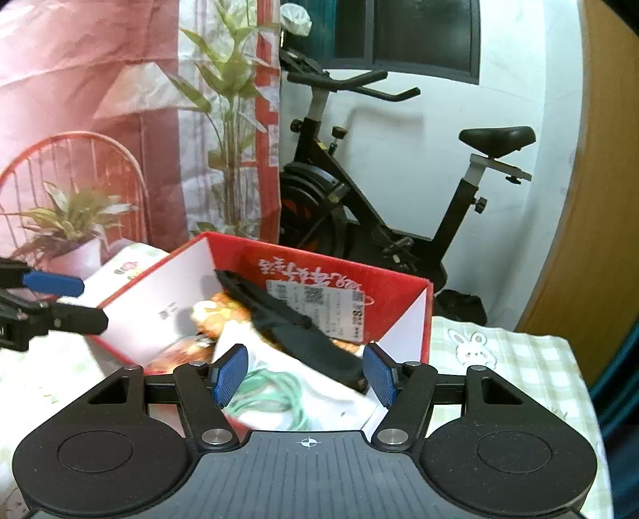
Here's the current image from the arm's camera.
> Which is more close to camera, the spot at x=132, y=194 or the spot at x=427, y=135? Answer in a sentence.
The closer one is the spot at x=132, y=194.
> Tell me the depth offset from the spot at x=102, y=478 to the spot at x=517, y=88. Tell me briefly.
68.2 cm.
> Depth estimate for the spot at x=273, y=91, please. Tell me briefly.
Maybe 82.4 cm.
> does the spot at x=467, y=308 exceed 200 cm in distance from the camera
Return a boolean.
False
> Estimate depth: the spot at x=275, y=178. Answer in a sentence.
It's about 100.5 cm away.
